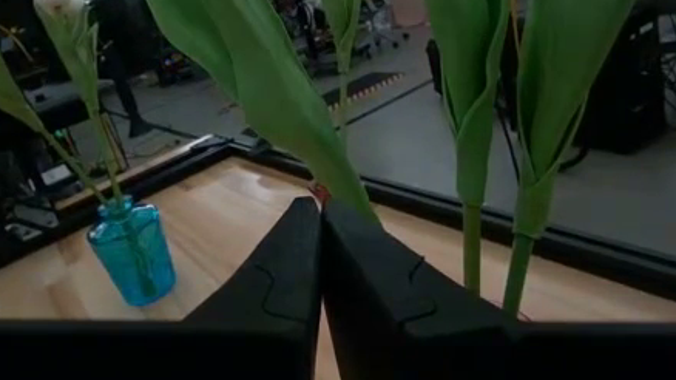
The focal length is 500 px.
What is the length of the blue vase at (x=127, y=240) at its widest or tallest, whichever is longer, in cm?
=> Estimated 10.4 cm.
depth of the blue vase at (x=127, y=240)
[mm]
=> Maybe 468 mm.
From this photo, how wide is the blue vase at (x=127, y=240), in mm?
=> I'd put it at 63 mm.
